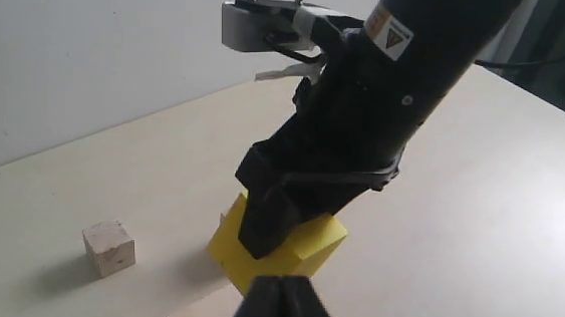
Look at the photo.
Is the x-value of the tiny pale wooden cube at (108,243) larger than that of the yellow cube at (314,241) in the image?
no
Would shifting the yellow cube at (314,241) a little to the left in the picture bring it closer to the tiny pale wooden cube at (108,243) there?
yes
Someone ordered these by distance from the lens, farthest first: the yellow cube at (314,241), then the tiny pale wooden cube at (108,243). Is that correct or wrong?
wrong
